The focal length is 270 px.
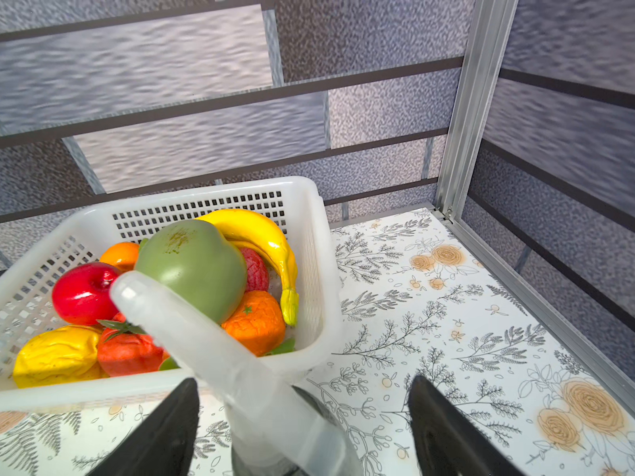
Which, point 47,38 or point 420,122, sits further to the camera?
point 420,122

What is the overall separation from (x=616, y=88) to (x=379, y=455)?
0.387 meters

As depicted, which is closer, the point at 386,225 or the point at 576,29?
the point at 576,29

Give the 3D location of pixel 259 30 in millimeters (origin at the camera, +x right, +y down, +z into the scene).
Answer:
(-74, -242, 331)

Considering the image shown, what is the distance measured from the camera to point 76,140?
0.340 m

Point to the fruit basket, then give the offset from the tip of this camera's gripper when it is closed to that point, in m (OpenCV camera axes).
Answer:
(314,248), offset (0.001, -0.041, 0.184)

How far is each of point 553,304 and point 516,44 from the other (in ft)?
1.061

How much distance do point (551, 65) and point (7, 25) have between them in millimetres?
610

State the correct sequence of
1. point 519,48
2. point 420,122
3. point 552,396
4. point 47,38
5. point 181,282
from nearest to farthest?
point 181,282
point 552,396
point 47,38
point 519,48
point 420,122

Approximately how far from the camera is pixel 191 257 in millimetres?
220

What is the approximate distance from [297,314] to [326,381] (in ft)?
0.228

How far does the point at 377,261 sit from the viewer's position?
0.399 meters

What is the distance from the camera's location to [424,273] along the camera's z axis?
1.236 ft

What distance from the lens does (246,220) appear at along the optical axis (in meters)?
0.314

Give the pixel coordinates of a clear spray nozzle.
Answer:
(204, 338)

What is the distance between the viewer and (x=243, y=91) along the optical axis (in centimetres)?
36.3

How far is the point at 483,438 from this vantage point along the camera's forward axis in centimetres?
7.0

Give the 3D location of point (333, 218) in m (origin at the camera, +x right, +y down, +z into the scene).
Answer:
(0.029, -0.034, 0.509)

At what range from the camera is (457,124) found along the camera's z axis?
1.479ft
